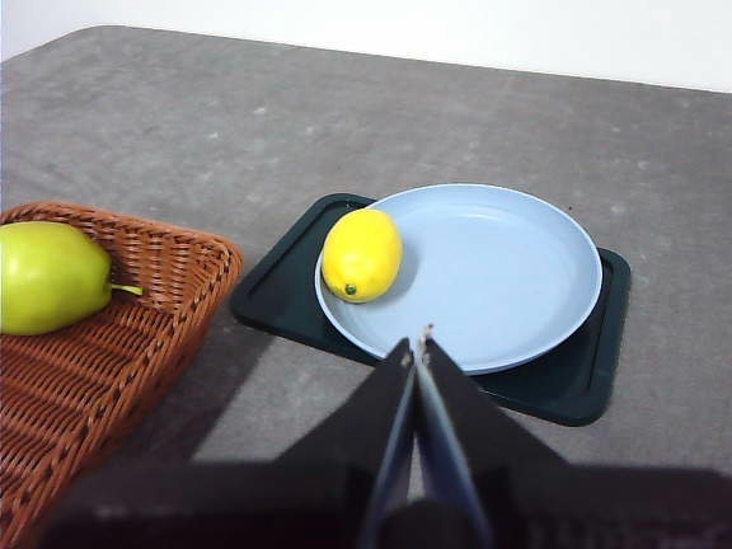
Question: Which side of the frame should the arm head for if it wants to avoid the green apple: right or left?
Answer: right

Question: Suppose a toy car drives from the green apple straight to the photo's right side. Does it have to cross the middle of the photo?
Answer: yes

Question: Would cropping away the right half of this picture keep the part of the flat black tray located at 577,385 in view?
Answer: no

